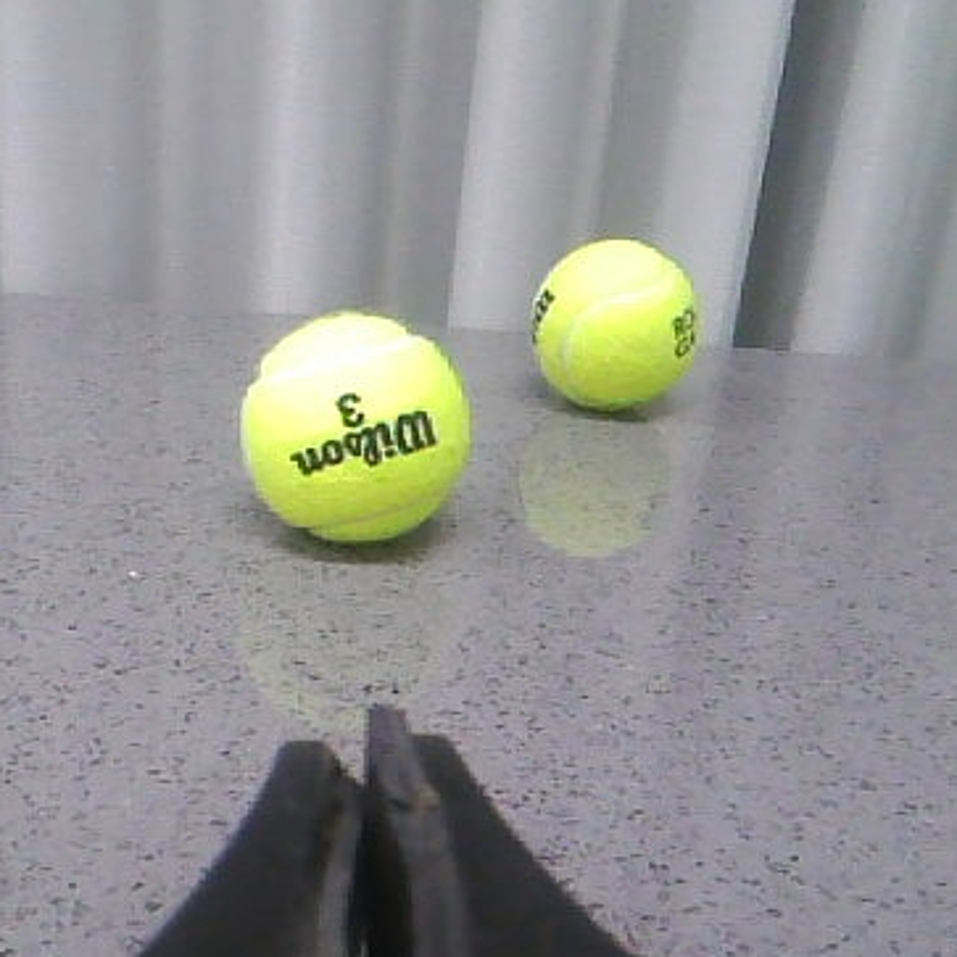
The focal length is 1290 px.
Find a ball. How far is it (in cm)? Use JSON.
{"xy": [351, 417], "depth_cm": 36.4}
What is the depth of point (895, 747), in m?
0.307
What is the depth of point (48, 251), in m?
0.664
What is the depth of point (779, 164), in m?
0.653
